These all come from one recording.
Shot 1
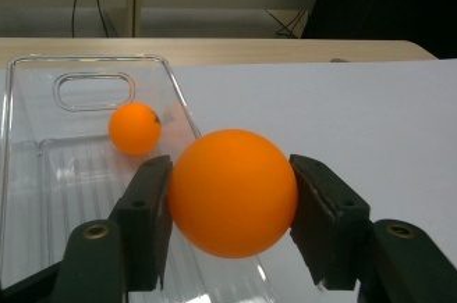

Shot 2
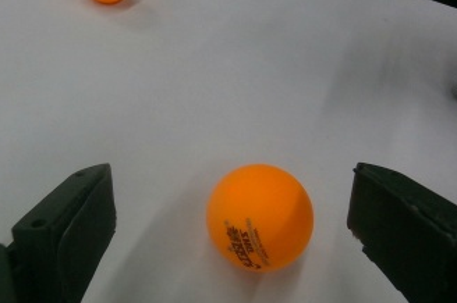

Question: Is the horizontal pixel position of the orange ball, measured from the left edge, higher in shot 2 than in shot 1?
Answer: yes

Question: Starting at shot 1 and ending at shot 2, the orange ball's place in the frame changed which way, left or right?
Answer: right

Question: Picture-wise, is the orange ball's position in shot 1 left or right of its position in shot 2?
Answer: left

